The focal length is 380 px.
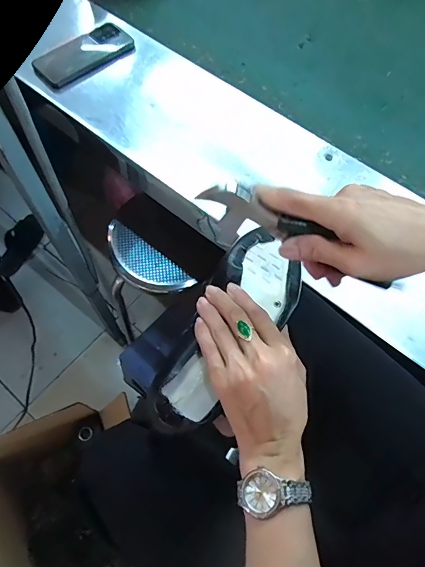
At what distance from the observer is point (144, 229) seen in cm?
105.3

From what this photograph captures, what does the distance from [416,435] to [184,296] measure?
60.9 centimetres

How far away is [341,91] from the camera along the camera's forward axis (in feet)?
2.27

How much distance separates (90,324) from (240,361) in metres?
1.08

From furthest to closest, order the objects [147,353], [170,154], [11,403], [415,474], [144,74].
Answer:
[11,403] > [147,353] > [144,74] > [170,154] > [415,474]

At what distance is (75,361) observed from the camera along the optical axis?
1.22 metres

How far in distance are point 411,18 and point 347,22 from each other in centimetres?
17.0

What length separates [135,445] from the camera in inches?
17.00

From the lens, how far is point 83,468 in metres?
0.41

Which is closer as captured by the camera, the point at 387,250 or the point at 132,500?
the point at 387,250

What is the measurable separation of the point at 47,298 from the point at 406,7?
127.6 centimetres

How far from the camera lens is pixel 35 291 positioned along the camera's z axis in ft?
4.32

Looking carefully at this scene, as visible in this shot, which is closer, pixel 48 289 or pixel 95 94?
pixel 95 94

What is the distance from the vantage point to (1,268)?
1.33 meters

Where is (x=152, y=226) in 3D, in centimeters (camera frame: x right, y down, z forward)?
(-16.6, -15.7, 104.5)

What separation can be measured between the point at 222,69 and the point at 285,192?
53.5 cm

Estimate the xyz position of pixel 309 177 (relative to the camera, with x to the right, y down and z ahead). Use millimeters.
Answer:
(150, -164, 590)

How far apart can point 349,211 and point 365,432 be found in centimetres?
26.5

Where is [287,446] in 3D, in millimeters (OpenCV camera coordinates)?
(57, 124, 289)

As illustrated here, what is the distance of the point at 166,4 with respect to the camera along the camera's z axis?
0.79 m

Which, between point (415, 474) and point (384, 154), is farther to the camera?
point (384, 154)

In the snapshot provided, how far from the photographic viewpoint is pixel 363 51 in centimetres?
78.2

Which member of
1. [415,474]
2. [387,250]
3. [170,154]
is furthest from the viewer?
[170,154]
